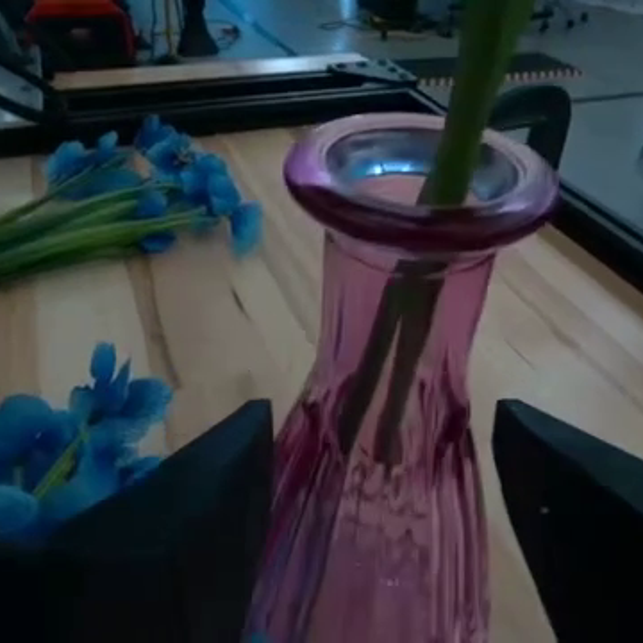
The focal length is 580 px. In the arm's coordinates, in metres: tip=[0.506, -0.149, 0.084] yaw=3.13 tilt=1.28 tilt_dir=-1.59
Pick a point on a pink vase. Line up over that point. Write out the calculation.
Pink vase: pixel (397, 374)
Going straight down, the gripper lands: below the image
Gap right in the image: about -0.003 m
Gap up in the image: about -0.014 m (measured in the arm's xy plane; from this camera angle, the point appears above the landing spot)
Image right, in the arm's axes = (cos(yaw), sin(yaw)) = (cos(3.13), sin(3.13)) = (-1.000, 0.012)
Image up, in the arm's axes = (-sin(yaw), cos(yaw)) = (-0.012, -1.000)
Move = gap right * image right + gap up * image up = -0.003 * (-1.000, 0.012) + (-0.014) * (-0.012, -1.000) = (0.003, 0.014) m
Target = tip + move = (0.506, -0.149) + (0.003, 0.014) = (0.509, -0.135) m
Length of the move = sqrt(0.003^2 + 0.014^2) = 0.014 m
Lined up to begin with (within 0.02 m)? 0.014 < 0.02, so yes
